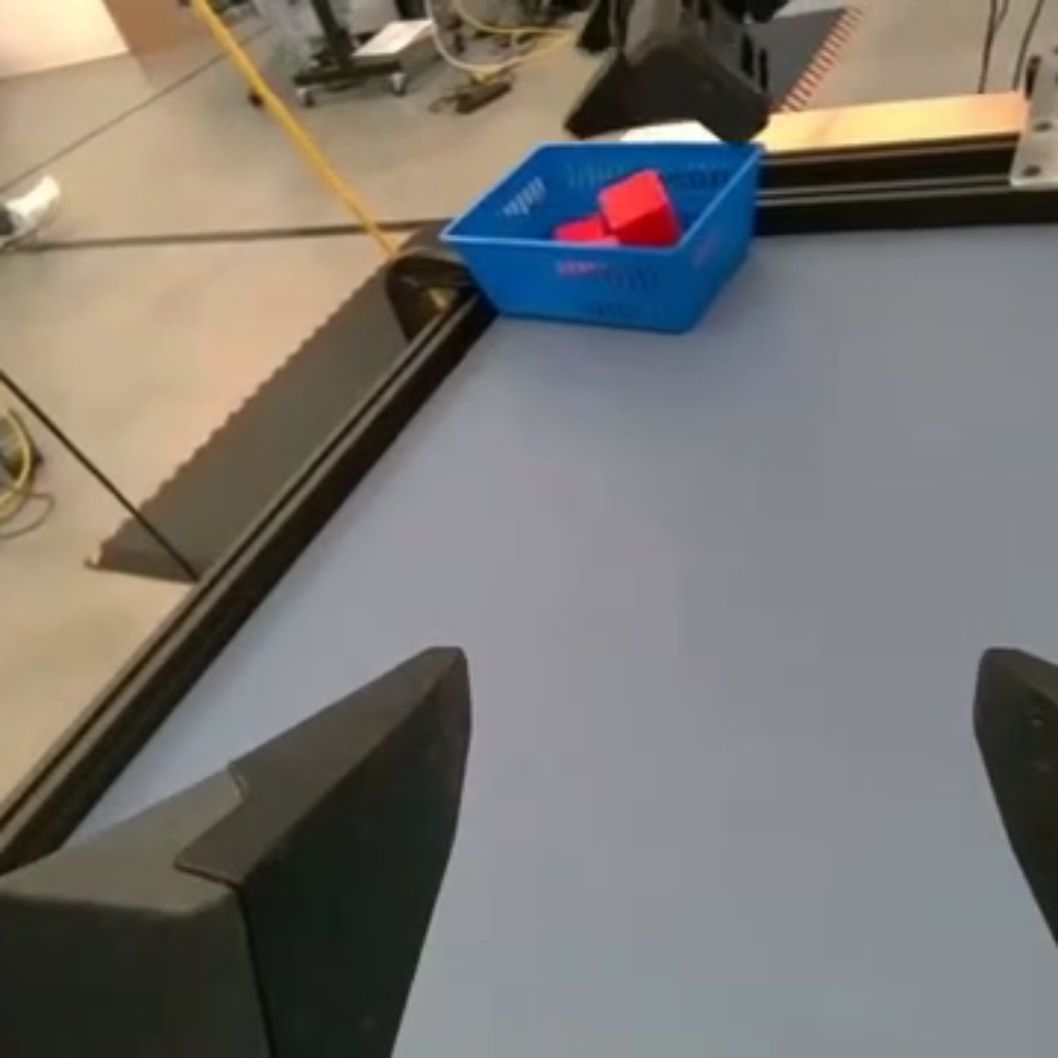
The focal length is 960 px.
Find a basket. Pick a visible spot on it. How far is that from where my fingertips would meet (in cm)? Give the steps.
Where the fingertips would meet: at (728, 704), depth ≈ 11.0 cm
Basket: at (642, 289), depth ≈ 48.7 cm
Ahead = object depth − fingertip depth = 48.7 − 11.0 = 37.7 cm
Right of the fingertips ≈ -0.9 cm
Down from the fingertips ≈ -14.6 cm
Total distance = √(ahead² + right² + down²) = √(37.7² + (-0.9)² + (-14.6)²) = 40.4 cm
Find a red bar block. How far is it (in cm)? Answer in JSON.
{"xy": [636, 204], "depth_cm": 49.5}
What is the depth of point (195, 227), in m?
3.42
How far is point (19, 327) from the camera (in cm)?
316.8
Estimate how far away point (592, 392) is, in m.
0.48
